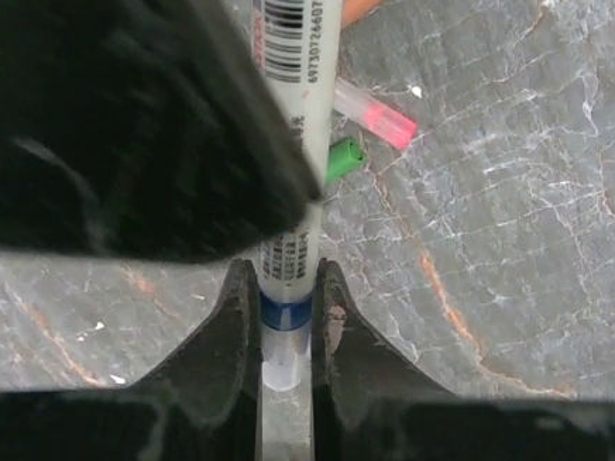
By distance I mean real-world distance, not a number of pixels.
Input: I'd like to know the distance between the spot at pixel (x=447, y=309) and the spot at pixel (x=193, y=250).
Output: 0.257 m
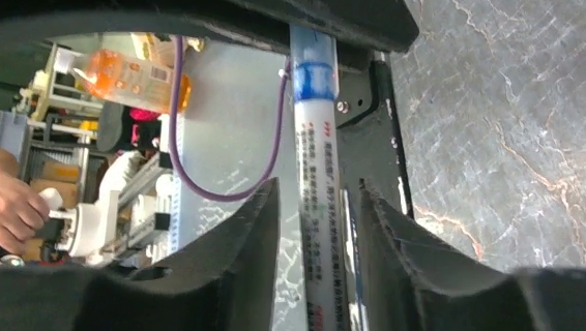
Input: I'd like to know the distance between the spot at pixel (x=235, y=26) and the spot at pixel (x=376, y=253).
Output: 0.071 m
